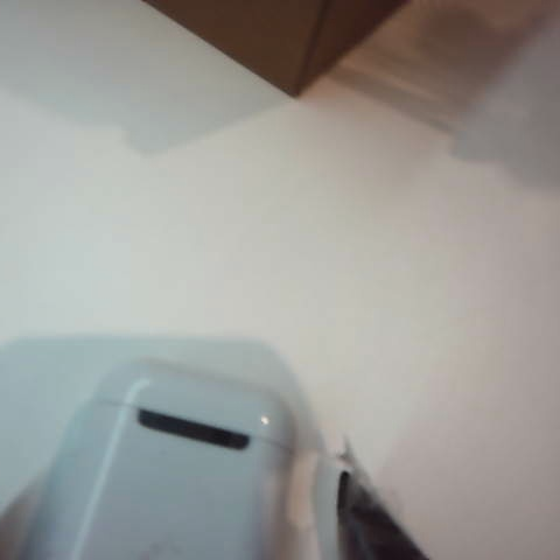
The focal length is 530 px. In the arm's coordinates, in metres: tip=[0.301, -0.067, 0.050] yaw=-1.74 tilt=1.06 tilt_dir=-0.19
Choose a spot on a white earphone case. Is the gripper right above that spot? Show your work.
White earphone case: at (165, 478)
Spot straight below the gripper: (164, 501)
Error right in the image ≈ -0.001 m
Error up in the image ≈ 0.004 m
Image right, in the arm's axes = (cos(yaw), sin(yaw)) = (cos(-1.74), sin(-1.74)) = (-0.168, -0.986)
Image up, in the arm's axes = (-sin(yaw), cos(yaw)) = (0.986, -0.168)
Move = error right × image right + error up × image up = -0.001 × (-0.168, -0.986) + 0.004 × (0.986, -0.168) = (0.004, 0.000) m
Target = tip + move = (0.301, -0.067) + (0.004, 0.000) = (0.305, -0.067) m
Distance to move = √(0.004² + 0.000²) = 0.004 m
Lined up (within 0.02 m)? 0.004 < 0.02, so yes
